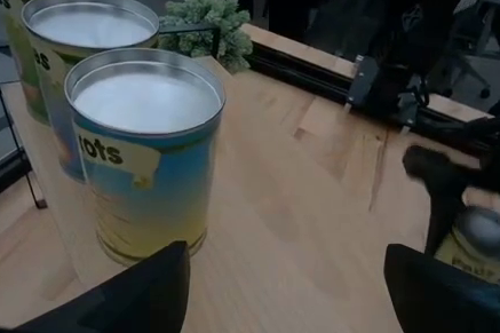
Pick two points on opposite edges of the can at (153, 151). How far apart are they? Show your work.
True size ≈ 6.0 cm
Opposite edges: (84, 167), (215, 137)
Size in pixels = sqrt((215 - 84)^2 + (167 - 137)^2) = 134 px
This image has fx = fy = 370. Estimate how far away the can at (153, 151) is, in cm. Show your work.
Depth = focal length * true size / size in pixels = 370 * 6.0 / 134 = 16.6 cm
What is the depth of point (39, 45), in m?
0.183
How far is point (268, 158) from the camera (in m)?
0.305
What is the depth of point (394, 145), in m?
0.619
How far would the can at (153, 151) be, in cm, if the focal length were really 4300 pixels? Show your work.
Depth = focal length * true size / size in pixels = 4300 * 6.0 / 134 = 192.5 cm
